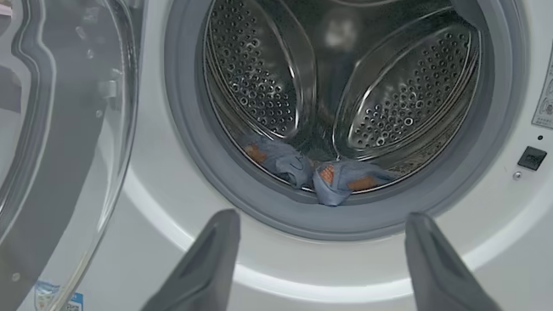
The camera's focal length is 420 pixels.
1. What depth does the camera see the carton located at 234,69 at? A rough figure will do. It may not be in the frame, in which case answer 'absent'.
absent
